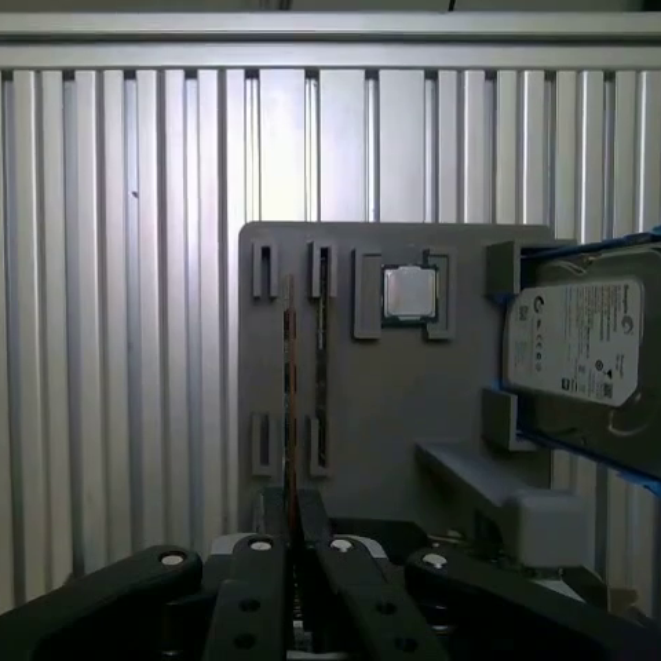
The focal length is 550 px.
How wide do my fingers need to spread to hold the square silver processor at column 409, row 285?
32 millimeters
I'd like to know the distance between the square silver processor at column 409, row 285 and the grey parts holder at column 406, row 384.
64 millimeters
